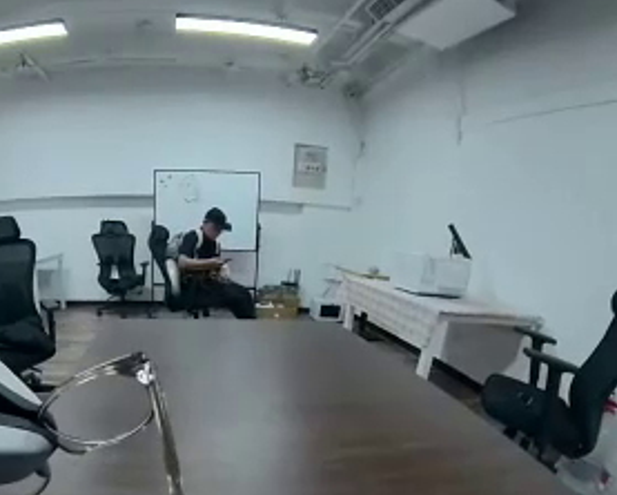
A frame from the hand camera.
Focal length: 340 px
(1) What is the depth value of the point at (228, 43) in meters? Digits only.
Solution: 3.60
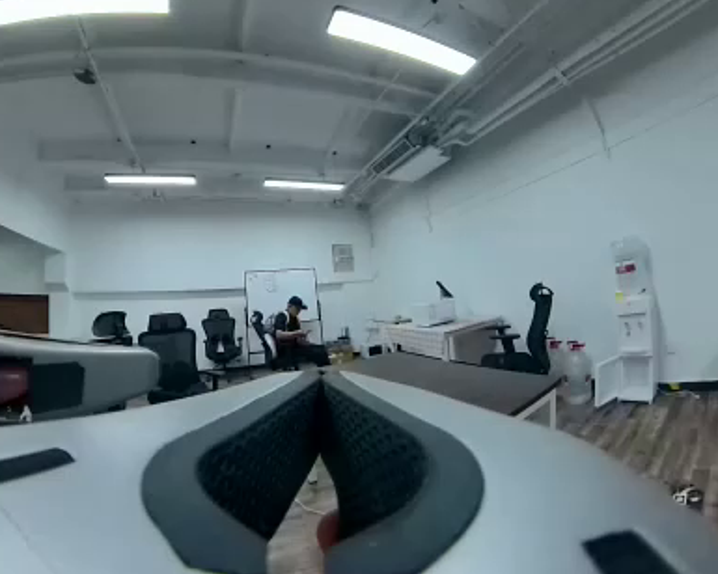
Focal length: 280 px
(2) What is the depth value of the point at (176, 153) in meters? Digits only.
Solution: 3.00
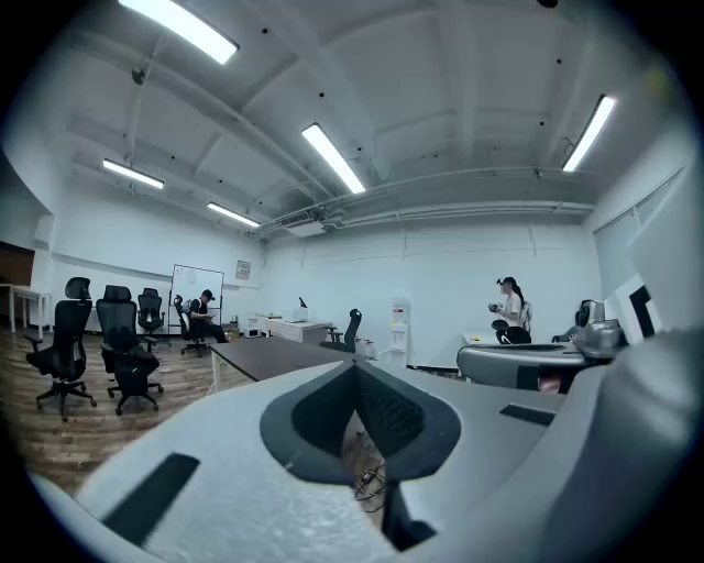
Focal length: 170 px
(3) What is the depth value of the point at (205, 319) in meters? Digits only.
Solution: 2.44
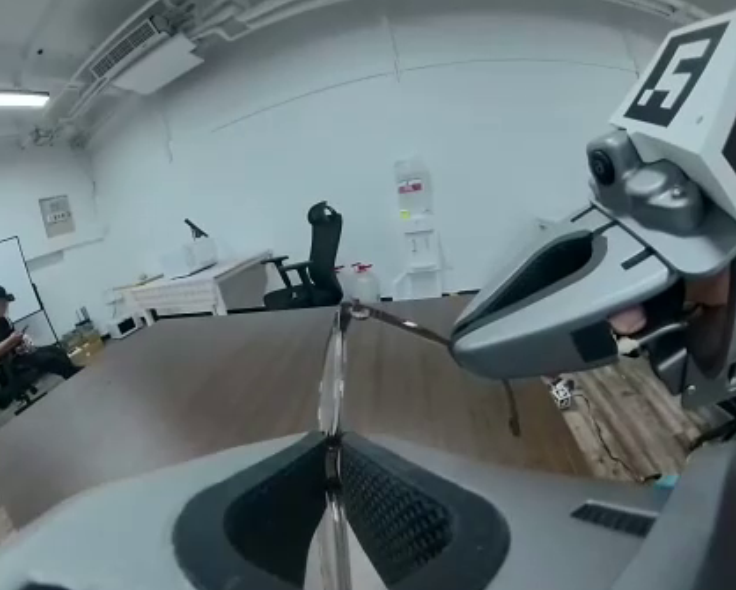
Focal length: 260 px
(4) What is the depth value of the point at (279, 147) in meters? Digits only.
Solution: 2.23
